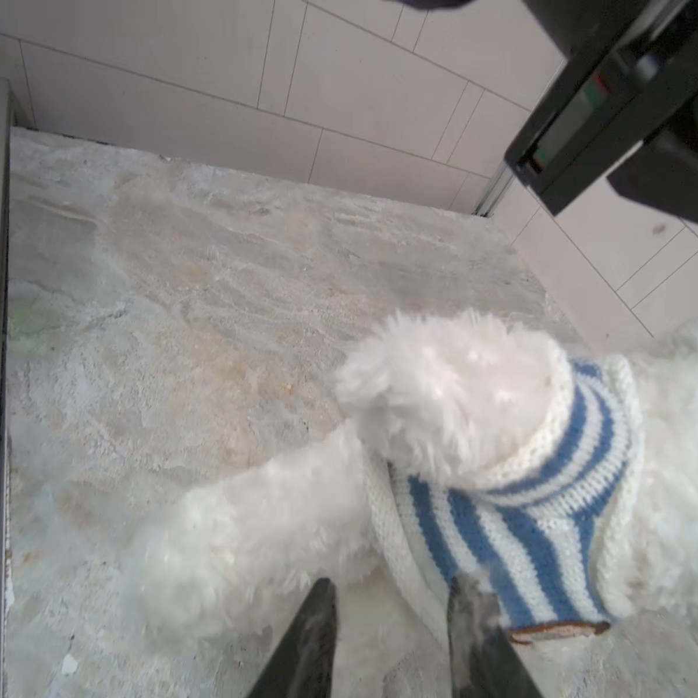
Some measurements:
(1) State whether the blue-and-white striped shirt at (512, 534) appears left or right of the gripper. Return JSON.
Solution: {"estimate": "right"}
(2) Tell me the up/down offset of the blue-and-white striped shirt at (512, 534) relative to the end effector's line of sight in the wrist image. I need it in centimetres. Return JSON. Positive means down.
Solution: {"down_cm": -0.8}
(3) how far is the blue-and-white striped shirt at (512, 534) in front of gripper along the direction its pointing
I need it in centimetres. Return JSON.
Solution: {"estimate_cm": 1.1}
